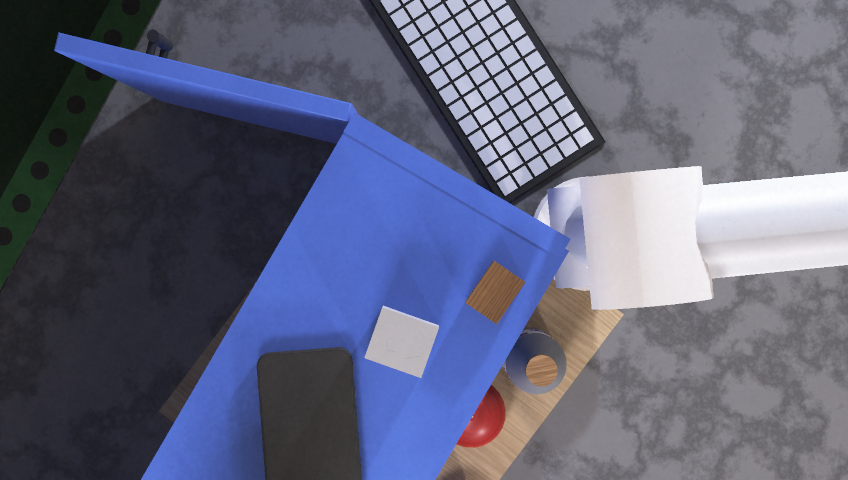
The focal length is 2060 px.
Is the distance from the camera to the bottle at 536,362 greater than the distance to the block at 402,341? Answer yes or no. Answer: Yes.
Please report the distance between the lens and pixel 125,426. Don't use digits. Answer: Two hundred nineteen centimetres.
Of the two, pixel 264,277 and pixel 489,396, which one is farther back? Answer: Pixel 489,396.
